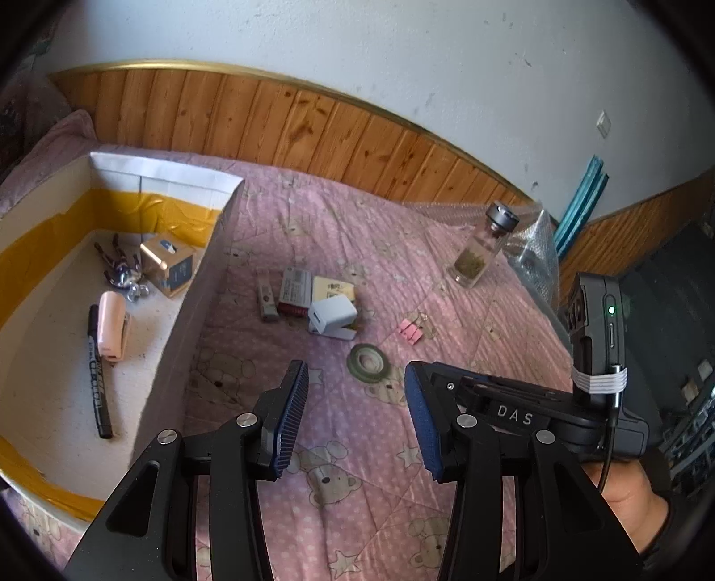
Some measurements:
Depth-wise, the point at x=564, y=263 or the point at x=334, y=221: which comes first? point at x=334, y=221
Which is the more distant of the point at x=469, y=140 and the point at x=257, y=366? point at x=469, y=140
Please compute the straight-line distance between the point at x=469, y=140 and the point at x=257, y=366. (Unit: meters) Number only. 0.755
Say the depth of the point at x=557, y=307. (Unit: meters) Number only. 0.843
